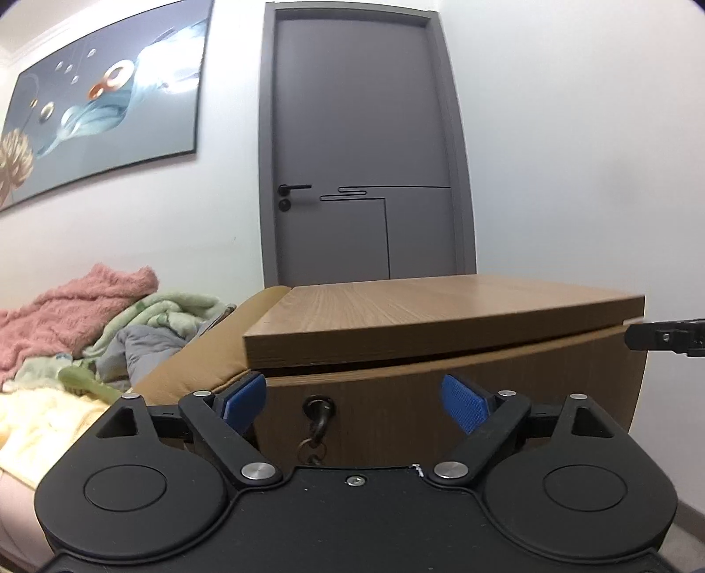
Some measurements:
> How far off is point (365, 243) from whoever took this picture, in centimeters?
138.1 centimeters
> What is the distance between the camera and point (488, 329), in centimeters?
23.2 centimeters
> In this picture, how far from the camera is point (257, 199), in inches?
48.4 inches
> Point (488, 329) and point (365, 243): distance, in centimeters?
117.7 centimeters
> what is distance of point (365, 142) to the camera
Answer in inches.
52.2 inches
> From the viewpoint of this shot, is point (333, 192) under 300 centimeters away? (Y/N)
Y
